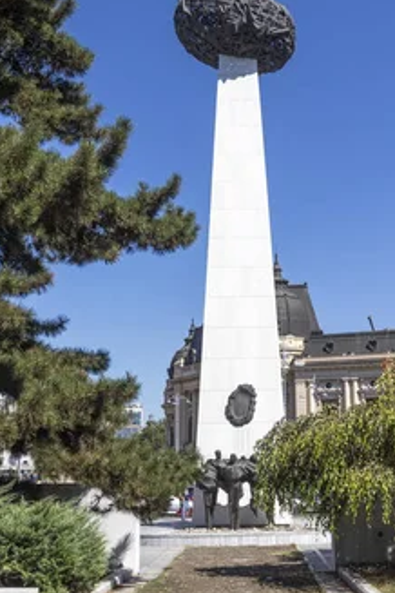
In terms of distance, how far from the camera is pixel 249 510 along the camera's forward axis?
84.0 feet

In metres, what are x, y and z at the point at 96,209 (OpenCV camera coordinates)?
(-1.45, -1.26, 12.41)

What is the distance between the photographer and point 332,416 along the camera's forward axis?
578 inches

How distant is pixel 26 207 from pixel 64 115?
356 centimetres

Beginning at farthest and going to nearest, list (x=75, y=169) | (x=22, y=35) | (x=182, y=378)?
(x=182, y=378) → (x=22, y=35) → (x=75, y=169)

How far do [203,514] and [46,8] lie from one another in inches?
684

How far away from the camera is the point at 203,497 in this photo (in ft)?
85.5

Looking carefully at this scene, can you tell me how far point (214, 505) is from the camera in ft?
82.7

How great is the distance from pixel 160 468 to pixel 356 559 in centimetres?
610

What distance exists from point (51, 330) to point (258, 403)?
1356 centimetres

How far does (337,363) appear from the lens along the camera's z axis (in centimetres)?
6598

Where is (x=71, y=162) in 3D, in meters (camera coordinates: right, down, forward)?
(-1.65, -1.77, 11.31)

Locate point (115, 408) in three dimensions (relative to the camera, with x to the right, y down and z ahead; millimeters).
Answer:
(-1159, 1585, 12282)

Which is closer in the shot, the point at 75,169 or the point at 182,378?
the point at 75,169

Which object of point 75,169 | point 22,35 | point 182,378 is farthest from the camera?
point 182,378

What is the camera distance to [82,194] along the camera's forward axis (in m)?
11.7

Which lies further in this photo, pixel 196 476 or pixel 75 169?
pixel 196 476

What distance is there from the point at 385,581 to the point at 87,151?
8698 mm

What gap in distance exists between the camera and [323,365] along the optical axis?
66187 millimetres

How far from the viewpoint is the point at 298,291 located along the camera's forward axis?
6835 cm

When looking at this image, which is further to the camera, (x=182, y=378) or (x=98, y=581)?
(x=182, y=378)

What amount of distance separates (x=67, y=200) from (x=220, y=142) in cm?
1697

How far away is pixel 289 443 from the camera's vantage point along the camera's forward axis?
1429cm
